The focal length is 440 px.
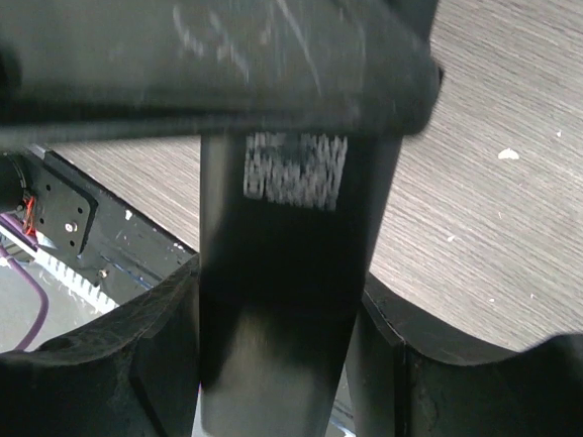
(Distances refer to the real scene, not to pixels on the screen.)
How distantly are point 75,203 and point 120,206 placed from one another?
4.8 centimetres

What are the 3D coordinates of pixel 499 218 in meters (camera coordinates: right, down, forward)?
(0.128, 0.000, 0.270)

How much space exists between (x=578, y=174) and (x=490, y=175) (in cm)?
4.5

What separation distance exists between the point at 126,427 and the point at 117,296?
387 millimetres

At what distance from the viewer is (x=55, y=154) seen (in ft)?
1.307

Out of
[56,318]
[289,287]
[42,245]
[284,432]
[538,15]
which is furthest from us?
[56,318]

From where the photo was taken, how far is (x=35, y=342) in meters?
0.505

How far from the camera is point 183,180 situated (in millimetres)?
351

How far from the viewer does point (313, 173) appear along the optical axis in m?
0.084

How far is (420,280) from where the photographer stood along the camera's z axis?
30.3 centimetres

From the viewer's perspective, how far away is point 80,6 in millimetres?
63

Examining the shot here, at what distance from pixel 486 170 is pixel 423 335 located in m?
0.215

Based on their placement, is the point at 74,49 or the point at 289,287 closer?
the point at 74,49

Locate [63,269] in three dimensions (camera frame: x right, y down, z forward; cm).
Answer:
(-23.4, 5.3, 44.2)

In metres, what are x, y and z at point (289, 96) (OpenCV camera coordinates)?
(0.000, -0.019, 0.069)

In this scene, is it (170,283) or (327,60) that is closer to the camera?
(327,60)

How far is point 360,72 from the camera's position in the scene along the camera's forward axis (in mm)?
66

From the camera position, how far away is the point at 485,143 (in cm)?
25.9

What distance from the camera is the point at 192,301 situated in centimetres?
10.8

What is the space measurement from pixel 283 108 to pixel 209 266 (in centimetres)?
4.5

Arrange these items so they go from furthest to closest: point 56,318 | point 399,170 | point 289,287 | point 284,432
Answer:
1. point 56,318
2. point 399,170
3. point 284,432
4. point 289,287

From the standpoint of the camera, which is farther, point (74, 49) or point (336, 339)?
point (336, 339)

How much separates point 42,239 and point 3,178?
0.076 meters
